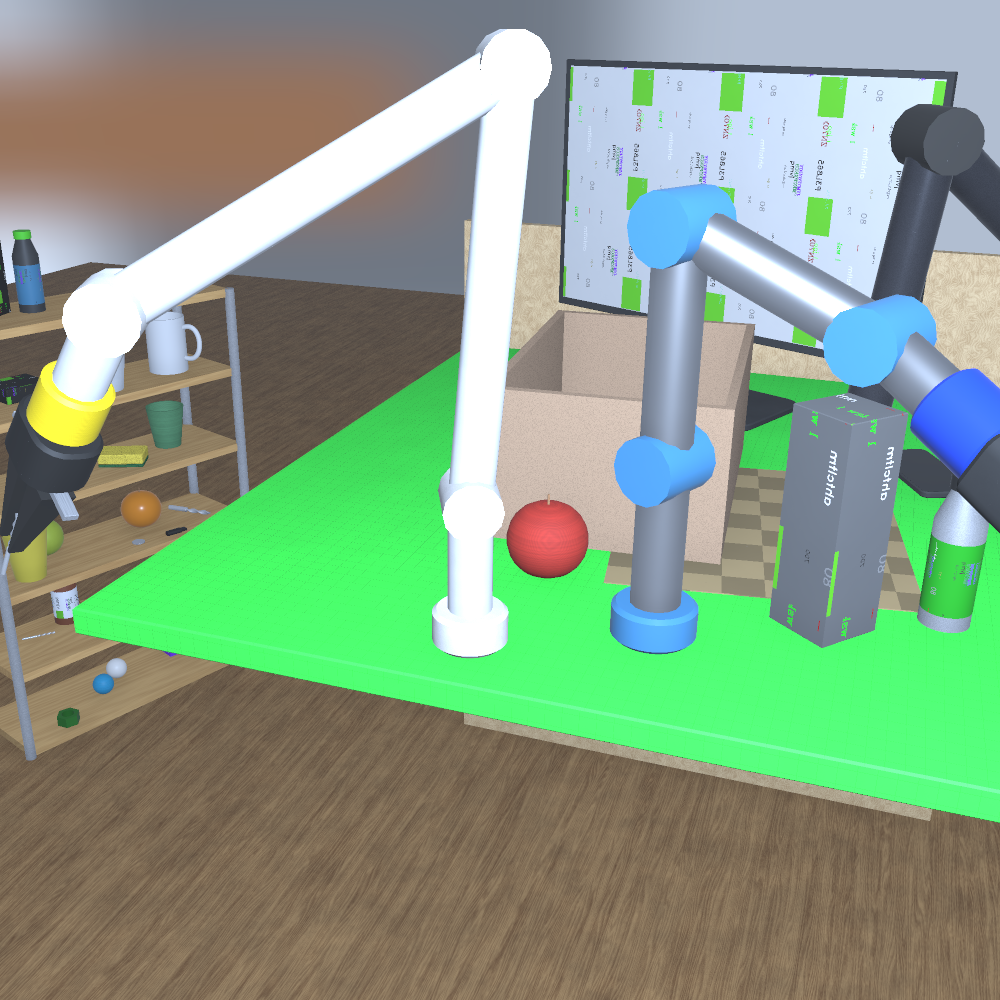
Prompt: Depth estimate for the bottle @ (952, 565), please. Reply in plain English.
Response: Maybe 1.04 m.

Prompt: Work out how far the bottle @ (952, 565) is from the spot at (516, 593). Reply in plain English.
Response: Around 0.41 m, point to point.

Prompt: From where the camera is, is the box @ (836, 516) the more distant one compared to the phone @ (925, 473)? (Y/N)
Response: N

